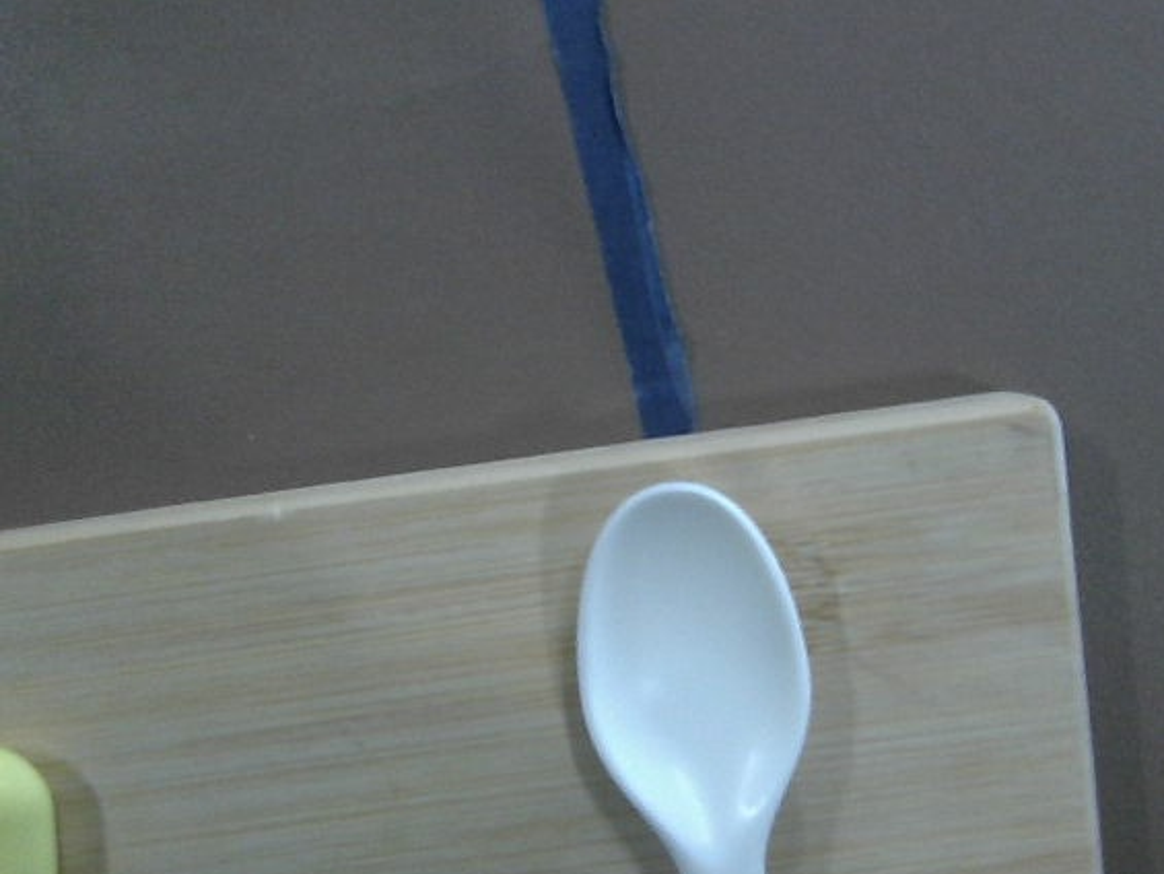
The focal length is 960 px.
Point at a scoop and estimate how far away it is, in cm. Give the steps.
Position in the image: (693, 675)
Opposite edges: (586, 718), (806, 718)
Apparent size = 806 − 586 = 220 px
Actual size ≈ 3.2 cm
Distance from the camera = focal length × actual size / apparent size = 960 × 3.2 / 220 = 14.0 cm
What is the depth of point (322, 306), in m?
0.156
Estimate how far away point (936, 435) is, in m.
0.142
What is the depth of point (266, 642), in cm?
14.4
